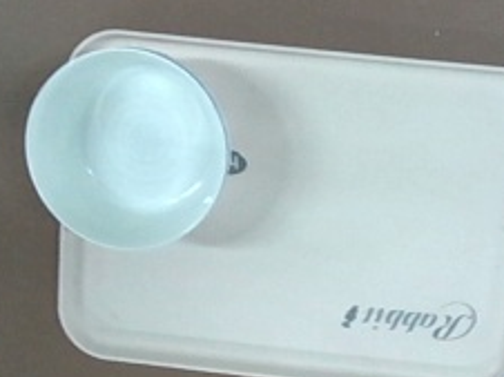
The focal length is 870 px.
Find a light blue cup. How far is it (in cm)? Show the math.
Pixel: (128, 137)
Edge pixels: (128, 50), (128, 248)
Apparent size = 248 - 50 = 198 px
Actual size ≈ 11.9 cm
Distance from the camera = focal length * actual size / apparent size = 870 * 11.9 / 198 = 52.3 cm
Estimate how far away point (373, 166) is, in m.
0.556
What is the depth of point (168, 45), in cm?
54.9
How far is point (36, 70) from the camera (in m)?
0.559
